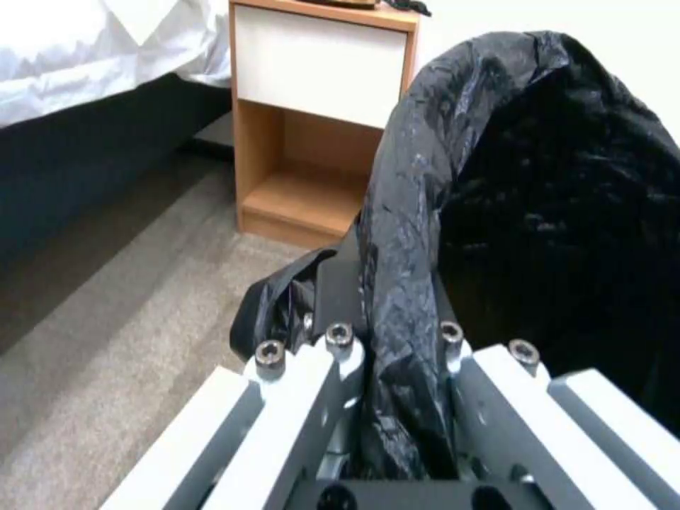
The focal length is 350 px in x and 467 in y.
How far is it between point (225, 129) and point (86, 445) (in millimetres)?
905

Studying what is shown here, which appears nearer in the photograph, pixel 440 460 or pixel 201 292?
pixel 440 460

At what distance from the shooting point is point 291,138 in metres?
1.127

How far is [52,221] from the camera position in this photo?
1.849ft

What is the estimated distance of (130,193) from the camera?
3.315ft

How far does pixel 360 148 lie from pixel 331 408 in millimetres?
1040

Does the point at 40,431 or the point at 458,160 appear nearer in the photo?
the point at 458,160

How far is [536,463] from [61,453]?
0.638 meters

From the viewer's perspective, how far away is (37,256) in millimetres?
778

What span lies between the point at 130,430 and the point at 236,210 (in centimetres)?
57.5

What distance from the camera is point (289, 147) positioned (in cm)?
114.0

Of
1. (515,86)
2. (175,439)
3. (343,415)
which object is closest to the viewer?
(175,439)

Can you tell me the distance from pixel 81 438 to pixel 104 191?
0.328 meters

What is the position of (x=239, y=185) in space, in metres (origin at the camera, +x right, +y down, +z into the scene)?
(-0.255, -0.135, 0.897)

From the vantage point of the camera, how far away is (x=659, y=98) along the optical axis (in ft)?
2.932

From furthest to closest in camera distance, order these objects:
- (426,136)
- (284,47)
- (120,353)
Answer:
1. (284,47)
2. (120,353)
3. (426,136)

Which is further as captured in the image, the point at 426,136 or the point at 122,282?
the point at 122,282

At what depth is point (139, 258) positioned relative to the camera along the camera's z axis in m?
0.820

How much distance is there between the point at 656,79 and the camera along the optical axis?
0.883m

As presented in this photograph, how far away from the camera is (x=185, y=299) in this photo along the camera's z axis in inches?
29.32

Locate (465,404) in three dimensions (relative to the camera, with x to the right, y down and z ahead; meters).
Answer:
(0.032, 0.028, 0.087)

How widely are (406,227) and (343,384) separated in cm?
4.0

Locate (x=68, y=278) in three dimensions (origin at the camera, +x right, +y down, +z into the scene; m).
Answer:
(-0.582, 0.037, 0.746)
